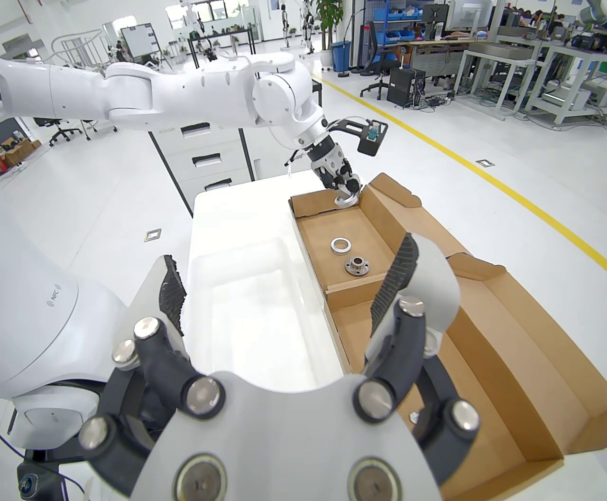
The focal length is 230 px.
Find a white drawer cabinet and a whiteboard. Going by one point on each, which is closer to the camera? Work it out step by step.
White drawer cabinet: at (209, 159), depth ≈ 106.6 cm
Whiteboard: at (137, 40), depth ≈ 409.0 cm
Compare the depths: 106.6 < 409.0
Answer: white drawer cabinet
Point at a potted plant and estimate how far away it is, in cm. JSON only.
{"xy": [328, 18], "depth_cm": 444.4}
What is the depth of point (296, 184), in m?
0.804
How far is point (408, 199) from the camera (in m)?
0.747
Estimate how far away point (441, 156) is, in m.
2.142
